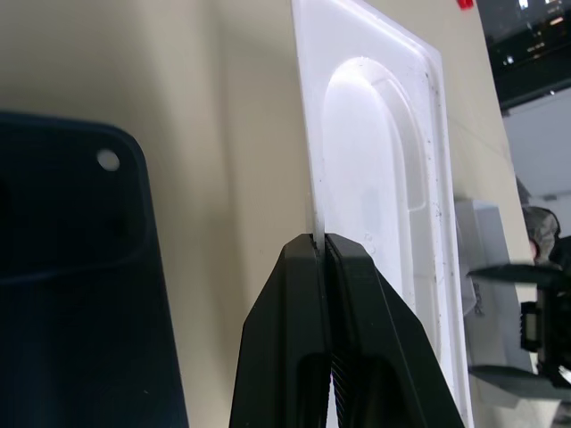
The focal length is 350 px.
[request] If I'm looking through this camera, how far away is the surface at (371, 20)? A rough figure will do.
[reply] ~0.15 m
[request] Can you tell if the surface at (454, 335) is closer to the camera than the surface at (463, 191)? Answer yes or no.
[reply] yes
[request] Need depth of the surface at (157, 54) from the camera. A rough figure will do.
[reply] ~0.14 m
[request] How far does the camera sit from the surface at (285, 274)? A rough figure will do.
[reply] ~0.07 m
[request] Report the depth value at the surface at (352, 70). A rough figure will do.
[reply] ~0.15 m
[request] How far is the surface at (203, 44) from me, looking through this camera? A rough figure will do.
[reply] ~0.16 m
